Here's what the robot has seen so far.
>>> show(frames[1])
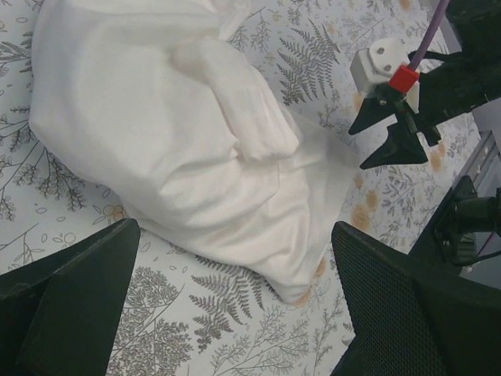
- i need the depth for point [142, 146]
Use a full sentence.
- The camera sees point [142, 146] at a depth of 23.3cm.
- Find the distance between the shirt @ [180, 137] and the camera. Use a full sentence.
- The z-distance from the camera to the shirt @ [180, 137] is 25.3cm.
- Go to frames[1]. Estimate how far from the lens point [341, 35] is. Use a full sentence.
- The photo places point [341, 35] at a depth of 52.2cm.
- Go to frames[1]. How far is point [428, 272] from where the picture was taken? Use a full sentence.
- Looking through the camera, point [428, 272] is about 9.2cm away.
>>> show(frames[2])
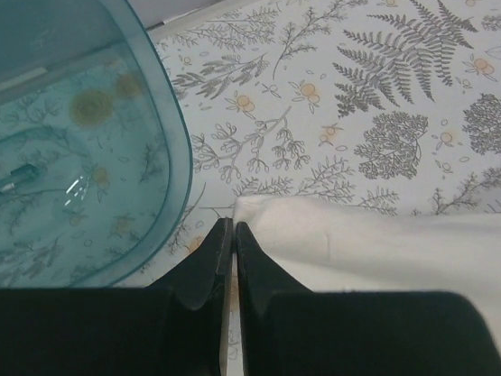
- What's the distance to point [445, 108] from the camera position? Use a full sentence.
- The range from the camera to point [445, 108] is 30.7cm.
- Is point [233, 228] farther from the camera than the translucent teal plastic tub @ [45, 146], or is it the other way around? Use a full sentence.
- Of point [233, 228] and the translucent teal plastic tub @ [45, 146], the one sitting further away is the translucent teal plastic tub @ [45, 146].
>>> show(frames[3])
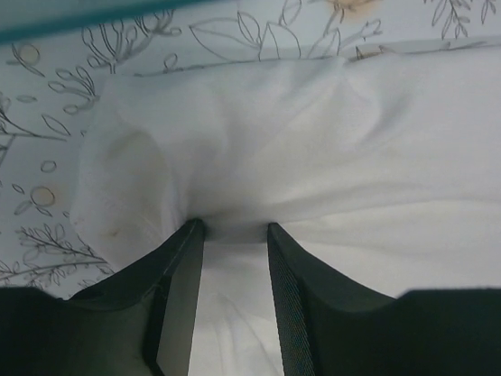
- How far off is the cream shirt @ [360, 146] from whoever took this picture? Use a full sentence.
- Relative to the camera, the cream shirt @ [360, 146] sits at a depth of 13.7cm.
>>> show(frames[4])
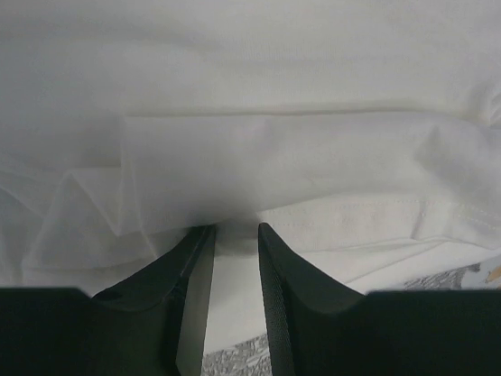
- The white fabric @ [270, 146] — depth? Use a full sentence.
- The z-distance from the camera to the white fabric @ [270, 146] is 13.7cm.
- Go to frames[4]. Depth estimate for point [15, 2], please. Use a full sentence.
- The range from the camera to point [15, 2] is 9.5cm.
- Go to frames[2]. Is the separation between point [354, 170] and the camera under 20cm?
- no
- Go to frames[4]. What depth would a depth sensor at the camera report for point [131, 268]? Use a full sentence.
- In camera coordinates, point [131, 268] has a depth of 15.0cm.
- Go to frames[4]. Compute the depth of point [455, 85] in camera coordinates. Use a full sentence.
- Point [455, 85] lies at roughly 16.0cm from the camera.
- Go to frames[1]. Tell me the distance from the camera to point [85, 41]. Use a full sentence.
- From the lens, point [85, 41] is about 22.2cm away.
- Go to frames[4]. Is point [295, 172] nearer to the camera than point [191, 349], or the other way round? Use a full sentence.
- Measured from the camera, the closer of point [191, 349] and point [295, 172] is point [191, 349].
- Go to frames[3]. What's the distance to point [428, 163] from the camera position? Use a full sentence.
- The distance between the camera and point [428, 163] comes out to 14.6cm.
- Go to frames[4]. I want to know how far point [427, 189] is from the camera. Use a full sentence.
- The camera is separated from point [427, 189] by 18.0cm.
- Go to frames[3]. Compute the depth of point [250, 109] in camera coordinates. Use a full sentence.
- The camera is separated from point [250, 109] by 12.8cm.
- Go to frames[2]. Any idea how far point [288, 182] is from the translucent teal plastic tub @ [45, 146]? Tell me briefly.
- Straight-line distance, point [288, 182] to the translucent teal plastic tub @ [45, 146]: 21.3cm.
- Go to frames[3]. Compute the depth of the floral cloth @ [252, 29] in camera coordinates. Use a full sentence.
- The floral cloth @ [252, 29] sits 12.4cm from the camera.
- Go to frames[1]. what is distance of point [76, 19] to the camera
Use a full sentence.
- Looking through the camera, point [76, 19] is about 23.0cm away.
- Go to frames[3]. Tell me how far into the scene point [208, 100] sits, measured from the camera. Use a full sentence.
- The z-distance from the camera to point [208, 100] is 12.6cm.
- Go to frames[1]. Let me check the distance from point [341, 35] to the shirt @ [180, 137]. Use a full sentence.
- distance from point [341, 35] to the shirt @ [180, 137] is roughly 37.6cm
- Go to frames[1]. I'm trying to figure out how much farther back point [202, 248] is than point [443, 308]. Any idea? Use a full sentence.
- Along the optical axis, point [202, 248] lies beyond point [443, 308] by 24.8cm.
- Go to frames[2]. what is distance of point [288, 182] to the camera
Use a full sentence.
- Relative to the camera, point [288, 182] sits at a depth of 29.1cm.
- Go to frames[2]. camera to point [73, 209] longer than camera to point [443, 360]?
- yes
